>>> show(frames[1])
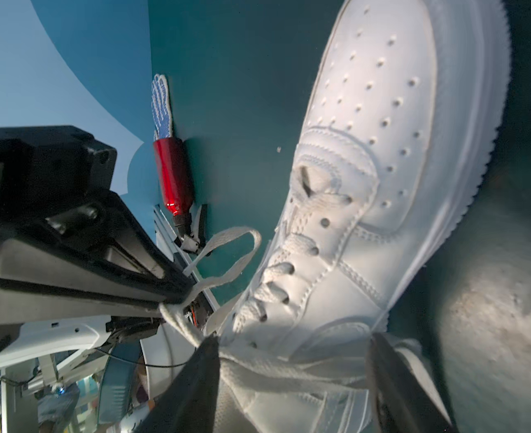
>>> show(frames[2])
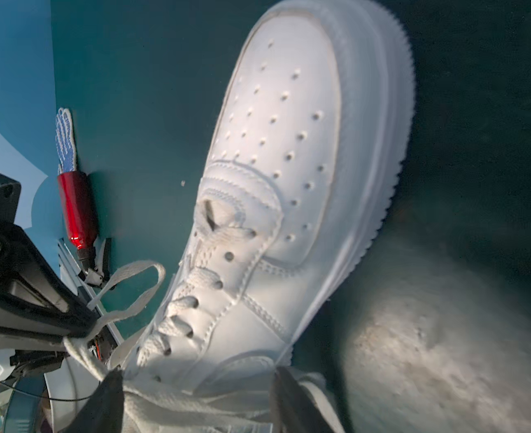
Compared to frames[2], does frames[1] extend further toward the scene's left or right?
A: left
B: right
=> A
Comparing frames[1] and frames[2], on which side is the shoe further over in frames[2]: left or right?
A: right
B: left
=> B
